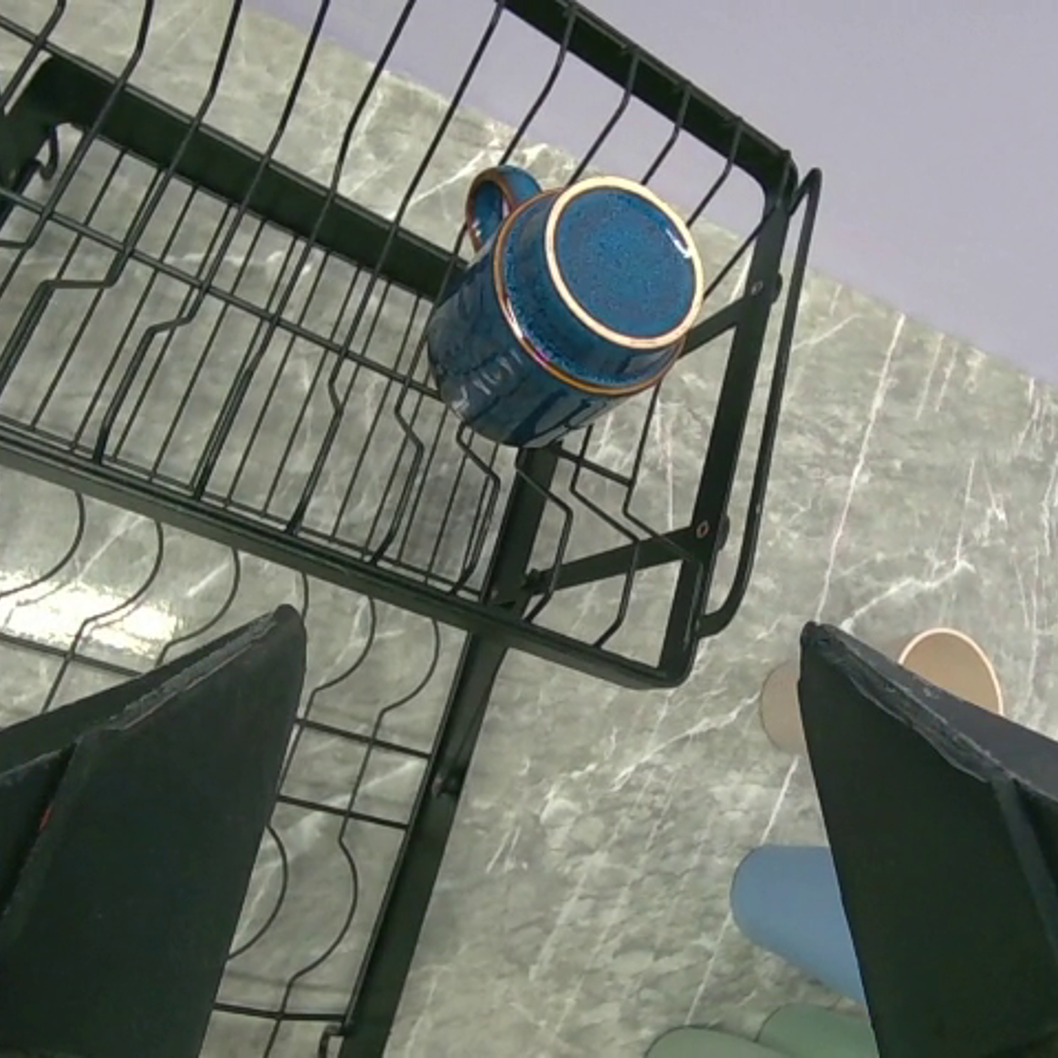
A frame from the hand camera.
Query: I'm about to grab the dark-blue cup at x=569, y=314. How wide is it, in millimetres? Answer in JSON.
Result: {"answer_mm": 68}
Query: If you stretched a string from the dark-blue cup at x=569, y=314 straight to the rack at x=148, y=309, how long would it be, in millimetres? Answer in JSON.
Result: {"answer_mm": 307}
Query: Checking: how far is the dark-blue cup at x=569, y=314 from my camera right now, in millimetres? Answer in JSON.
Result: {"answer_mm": 225}
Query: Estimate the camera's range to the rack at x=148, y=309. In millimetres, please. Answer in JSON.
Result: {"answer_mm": 434}
